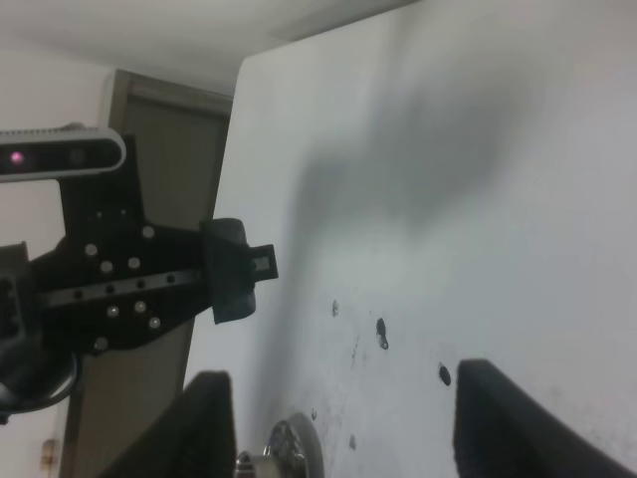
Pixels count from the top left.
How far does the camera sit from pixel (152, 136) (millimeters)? 902 millimeters.
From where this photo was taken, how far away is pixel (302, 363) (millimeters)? 465 millimeters.
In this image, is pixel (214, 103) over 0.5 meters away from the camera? Yes.
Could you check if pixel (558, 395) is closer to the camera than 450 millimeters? Yes.
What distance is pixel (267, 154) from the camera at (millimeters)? 615 millimeters.
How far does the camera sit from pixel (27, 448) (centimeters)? 87.5 centimeters.
